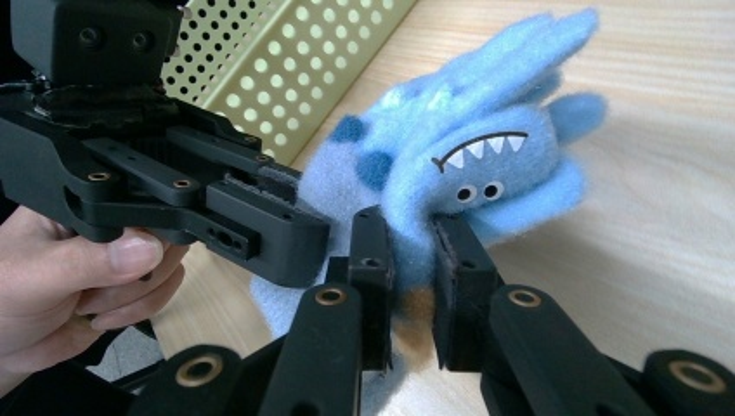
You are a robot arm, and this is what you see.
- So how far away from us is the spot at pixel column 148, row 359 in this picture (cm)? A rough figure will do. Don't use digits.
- One hundred twenty-six centimetres.
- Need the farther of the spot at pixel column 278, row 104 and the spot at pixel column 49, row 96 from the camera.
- The spot at pixel column 278, row 104.
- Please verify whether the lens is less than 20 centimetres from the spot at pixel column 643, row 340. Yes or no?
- Yes.
